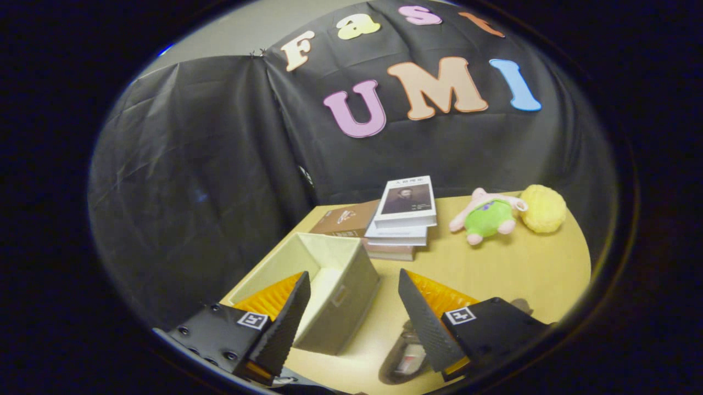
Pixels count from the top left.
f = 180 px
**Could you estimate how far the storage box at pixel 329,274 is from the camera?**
458 millimetres

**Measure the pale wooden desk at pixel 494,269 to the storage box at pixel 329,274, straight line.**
427 millimetres

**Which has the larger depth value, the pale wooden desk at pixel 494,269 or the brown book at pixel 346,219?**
the brown book

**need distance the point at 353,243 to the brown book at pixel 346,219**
288 millimetres

